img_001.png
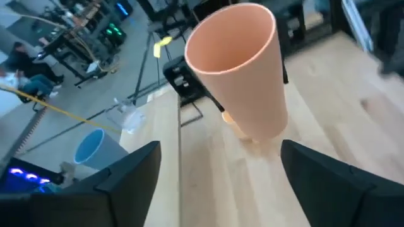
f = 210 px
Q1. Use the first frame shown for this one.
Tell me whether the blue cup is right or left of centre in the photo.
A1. left

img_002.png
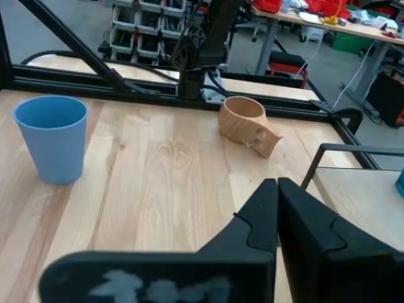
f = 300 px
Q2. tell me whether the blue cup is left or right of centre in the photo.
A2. left

